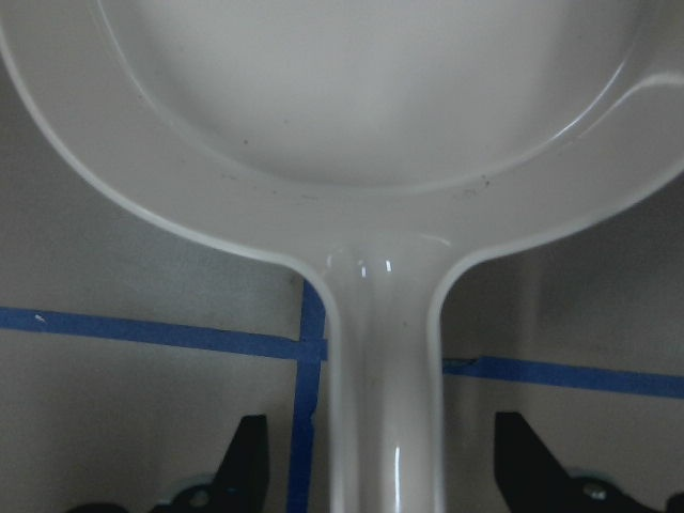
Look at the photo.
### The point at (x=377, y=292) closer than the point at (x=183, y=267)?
Yes.

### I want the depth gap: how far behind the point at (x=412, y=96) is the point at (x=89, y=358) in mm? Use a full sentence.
The depth of the point at (x=89, y=358) minus the depth of the point at (x=412, y=96) comes out to 37 millimetres.

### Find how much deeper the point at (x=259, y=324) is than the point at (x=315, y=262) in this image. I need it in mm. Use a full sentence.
Along the viewing axis, the point at (x=259, y=324) lies beyond the point at (x=315, y=262) by 77 millimetres.

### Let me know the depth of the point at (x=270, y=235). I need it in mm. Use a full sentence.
The distance from the camera to the point at (x=270, y=235) is 133 millimetres.

